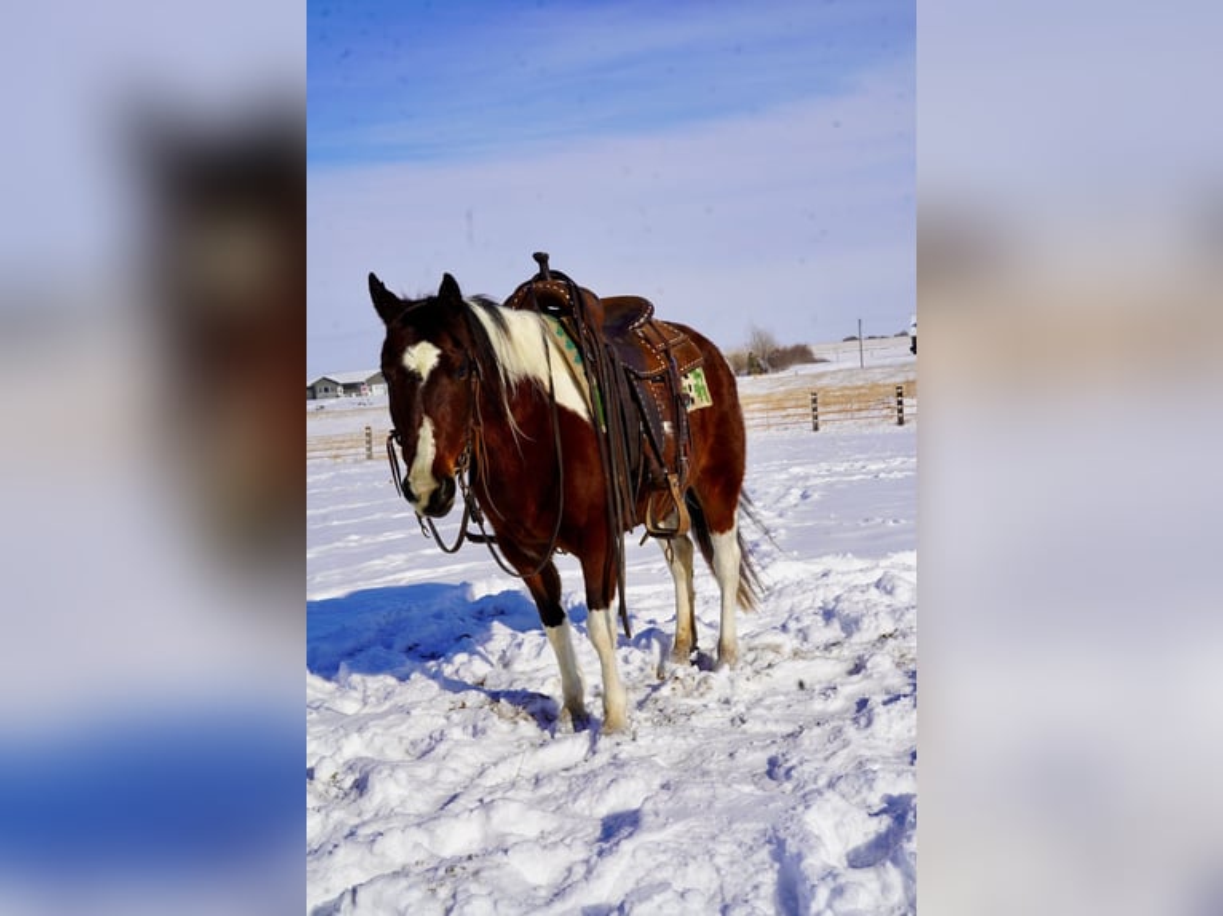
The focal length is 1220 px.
Q1. How long is the western saddle at pixel (x=629, y=396) physically?
(A) 1.18 m
(B) 0.80 m
A1. (A) 1.18 m

